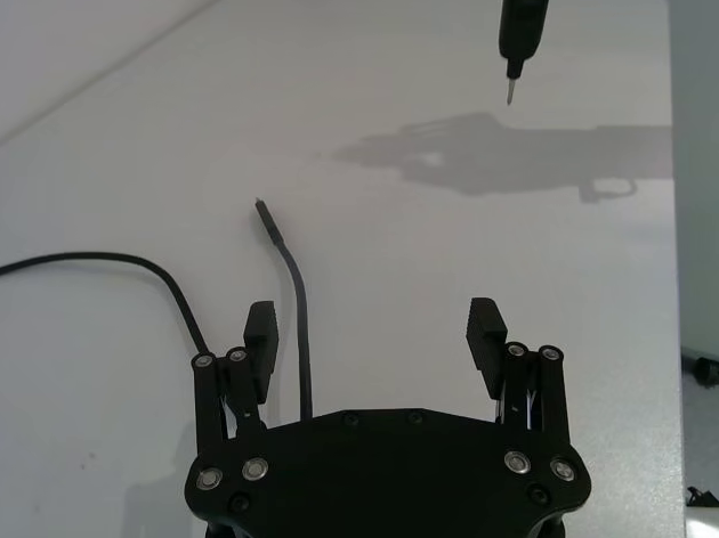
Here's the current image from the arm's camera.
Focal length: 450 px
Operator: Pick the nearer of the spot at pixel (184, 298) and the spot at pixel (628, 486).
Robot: The spot at pixel (628, 486)
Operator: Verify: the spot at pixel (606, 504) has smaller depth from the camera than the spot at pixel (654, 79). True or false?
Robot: True
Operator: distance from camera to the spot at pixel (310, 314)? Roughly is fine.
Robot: 25 centimeters
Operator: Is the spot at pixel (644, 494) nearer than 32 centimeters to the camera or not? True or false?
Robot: True
